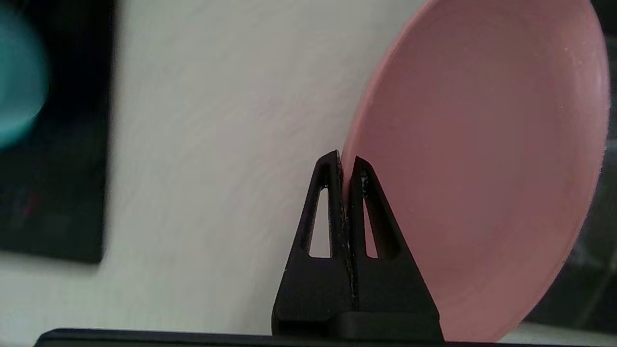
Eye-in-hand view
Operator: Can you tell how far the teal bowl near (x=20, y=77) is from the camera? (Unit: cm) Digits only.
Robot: 21.9
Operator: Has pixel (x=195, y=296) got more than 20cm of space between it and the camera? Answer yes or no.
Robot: Yes.
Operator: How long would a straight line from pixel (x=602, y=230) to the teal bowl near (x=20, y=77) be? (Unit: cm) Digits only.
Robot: 53.4
